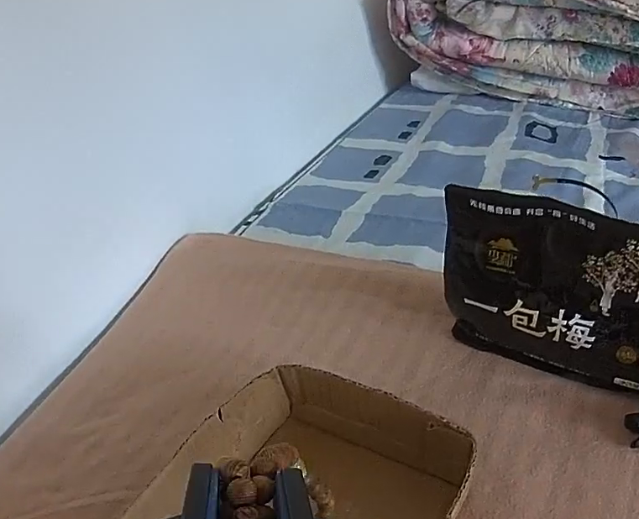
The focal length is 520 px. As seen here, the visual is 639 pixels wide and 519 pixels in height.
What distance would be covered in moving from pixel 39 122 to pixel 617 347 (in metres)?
0.545

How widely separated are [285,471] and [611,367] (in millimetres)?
343

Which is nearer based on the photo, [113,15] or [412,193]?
[113,15]

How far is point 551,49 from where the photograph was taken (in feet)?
2.830

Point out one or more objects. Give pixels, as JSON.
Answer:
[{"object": "box", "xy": [444, 500]}, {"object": "long brown wooden bead necklace", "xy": [246, 516]}]

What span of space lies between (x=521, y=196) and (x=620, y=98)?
0.721 m

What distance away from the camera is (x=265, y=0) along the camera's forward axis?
71.0 centimetres

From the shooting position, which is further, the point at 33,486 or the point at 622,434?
the point at 33,486

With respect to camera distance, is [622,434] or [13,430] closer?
[622,434]

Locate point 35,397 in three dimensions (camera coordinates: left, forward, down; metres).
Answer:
(0.299, 0.473, 0.140)

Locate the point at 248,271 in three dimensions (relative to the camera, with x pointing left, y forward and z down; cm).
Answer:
(7.8, 57.2, 1.3)

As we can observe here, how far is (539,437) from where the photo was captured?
1.161ft

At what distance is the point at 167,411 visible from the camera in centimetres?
43.0

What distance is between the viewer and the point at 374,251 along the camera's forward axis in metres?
0.594

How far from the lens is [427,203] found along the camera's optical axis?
66.4 centimetres

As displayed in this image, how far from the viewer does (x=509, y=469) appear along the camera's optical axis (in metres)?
0.337

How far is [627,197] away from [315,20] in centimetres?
56.3

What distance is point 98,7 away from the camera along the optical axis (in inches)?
18.74
